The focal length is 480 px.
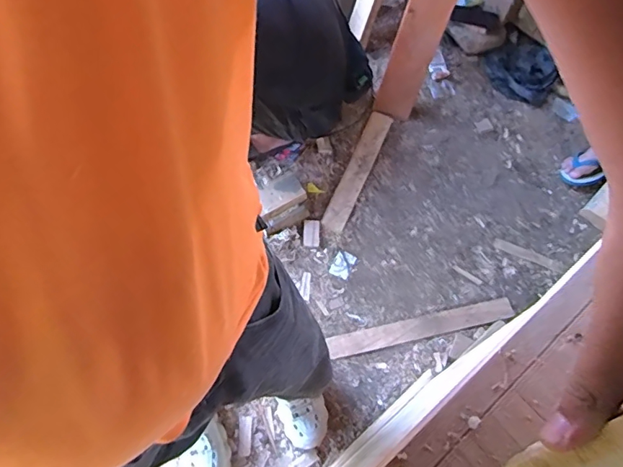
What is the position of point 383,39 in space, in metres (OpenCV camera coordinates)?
(0.252, -0.682, 1.699)

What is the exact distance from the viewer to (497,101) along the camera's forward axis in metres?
1.661

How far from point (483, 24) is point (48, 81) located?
1.792 m

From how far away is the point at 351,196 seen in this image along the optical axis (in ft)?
4.740

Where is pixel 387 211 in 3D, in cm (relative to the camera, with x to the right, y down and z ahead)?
(22.8, -6.6, 144.7)

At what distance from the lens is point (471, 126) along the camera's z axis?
1.614m

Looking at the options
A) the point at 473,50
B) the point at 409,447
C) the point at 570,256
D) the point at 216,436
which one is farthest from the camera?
the point at 473,50

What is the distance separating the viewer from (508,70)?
1667 mm

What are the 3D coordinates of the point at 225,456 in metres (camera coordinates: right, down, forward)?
(-0.202, 0.523, 1.134)

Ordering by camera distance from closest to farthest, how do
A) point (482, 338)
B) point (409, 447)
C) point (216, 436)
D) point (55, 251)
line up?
point (55, 251) → point (409, 447) → point (216, 436) → point (482, 338)

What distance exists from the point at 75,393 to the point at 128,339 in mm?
34

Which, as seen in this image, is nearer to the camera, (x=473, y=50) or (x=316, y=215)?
(x=316, y=215)

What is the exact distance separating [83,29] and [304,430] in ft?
3.709

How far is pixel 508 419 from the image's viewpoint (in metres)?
0.280

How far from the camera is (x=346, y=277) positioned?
1.361 meters

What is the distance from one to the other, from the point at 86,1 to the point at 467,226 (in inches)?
56.16

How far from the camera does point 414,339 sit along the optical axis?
4.277 feet

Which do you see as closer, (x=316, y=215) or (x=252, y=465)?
(x=252, y=465)

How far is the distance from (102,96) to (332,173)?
4.416ft

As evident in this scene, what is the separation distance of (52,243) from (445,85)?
1.655m

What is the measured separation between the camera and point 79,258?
0.180 meters

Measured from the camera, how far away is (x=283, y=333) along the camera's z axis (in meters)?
0.555
